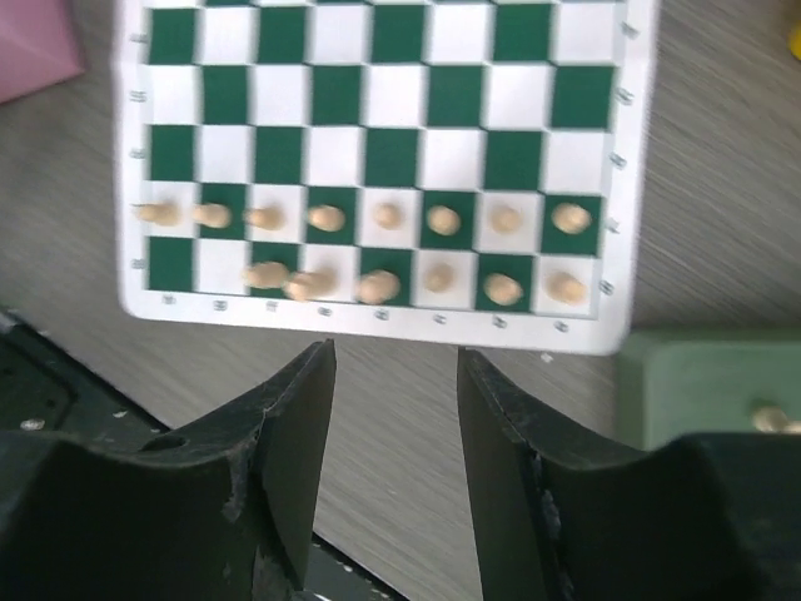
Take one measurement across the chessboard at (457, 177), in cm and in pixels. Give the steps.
Actual span: about 33.6 cm
Edges: (117, 177), (641, 177)
Span in pixels = 641 - 117 = 524 px
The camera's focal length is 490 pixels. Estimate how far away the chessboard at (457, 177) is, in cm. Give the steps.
Depth = focal length * actual span / span in pixels = 490 * 33.6 / 524 = 31.4 cm
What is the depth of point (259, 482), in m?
0.075
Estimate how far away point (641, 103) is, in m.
0.280
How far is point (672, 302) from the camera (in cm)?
28.9
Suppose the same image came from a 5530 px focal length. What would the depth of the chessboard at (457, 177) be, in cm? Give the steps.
Depth = focal length * actual span / span in pixels = 5530 * 33.6 / 524 = 354.6 cm
